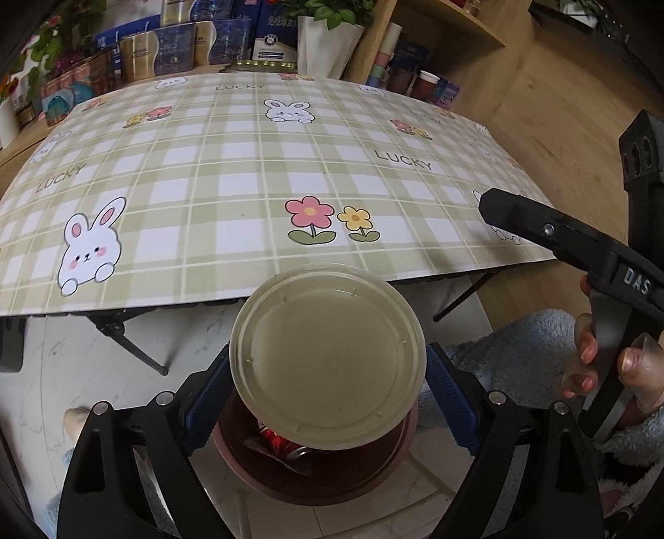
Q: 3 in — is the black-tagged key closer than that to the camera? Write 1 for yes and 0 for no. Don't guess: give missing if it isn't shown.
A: missing
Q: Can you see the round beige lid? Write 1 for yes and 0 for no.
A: 1
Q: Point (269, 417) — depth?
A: 3.6 in.
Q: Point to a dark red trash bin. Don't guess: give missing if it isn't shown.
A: (332, 485)
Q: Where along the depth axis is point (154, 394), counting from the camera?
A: 18.5 in.
